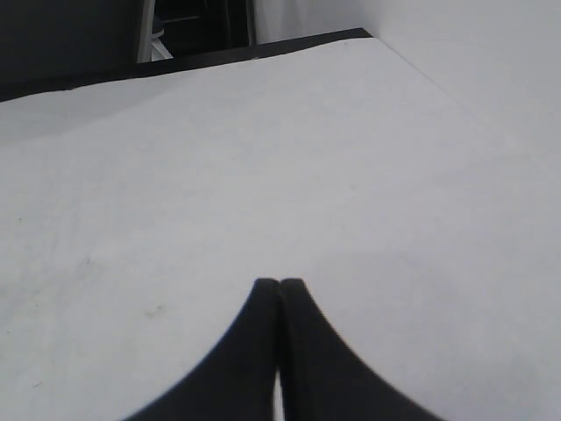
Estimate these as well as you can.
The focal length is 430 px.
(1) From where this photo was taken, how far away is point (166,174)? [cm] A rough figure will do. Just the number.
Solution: 38
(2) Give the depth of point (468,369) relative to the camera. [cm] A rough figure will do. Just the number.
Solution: 23
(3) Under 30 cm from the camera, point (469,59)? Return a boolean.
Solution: False
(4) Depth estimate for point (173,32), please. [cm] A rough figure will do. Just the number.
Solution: 213
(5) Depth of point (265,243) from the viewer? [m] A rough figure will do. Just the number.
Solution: 0.31
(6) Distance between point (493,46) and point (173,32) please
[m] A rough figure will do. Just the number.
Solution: 2.00
